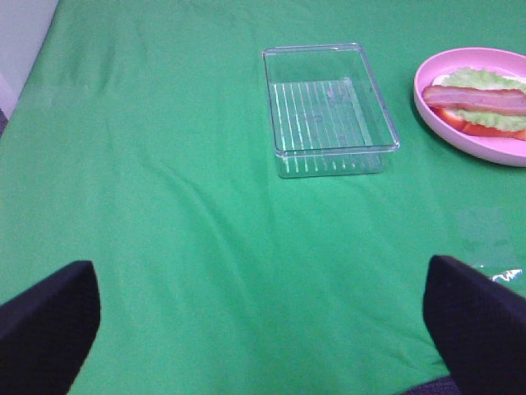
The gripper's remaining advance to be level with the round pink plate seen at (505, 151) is 0.32 m.
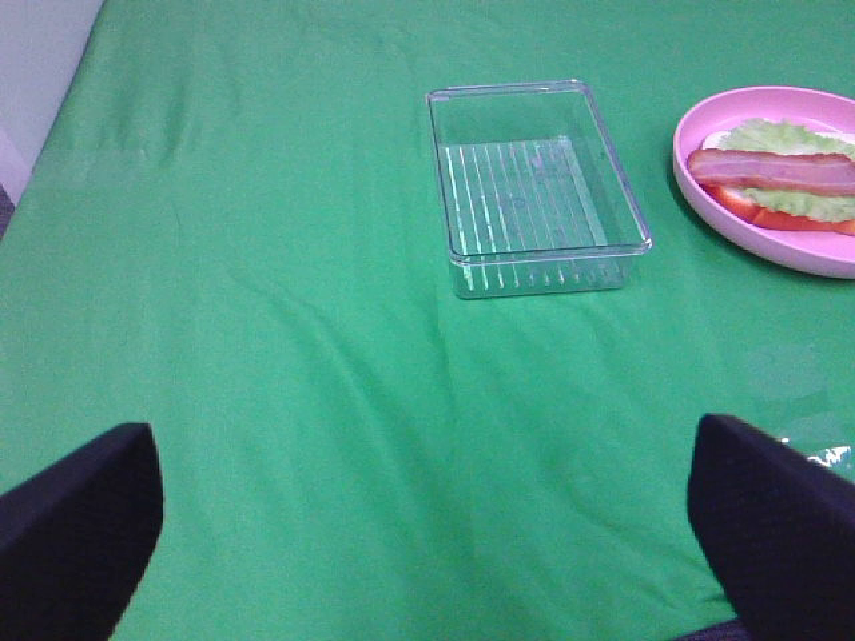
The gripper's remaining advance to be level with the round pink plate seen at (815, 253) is 0.32 m.
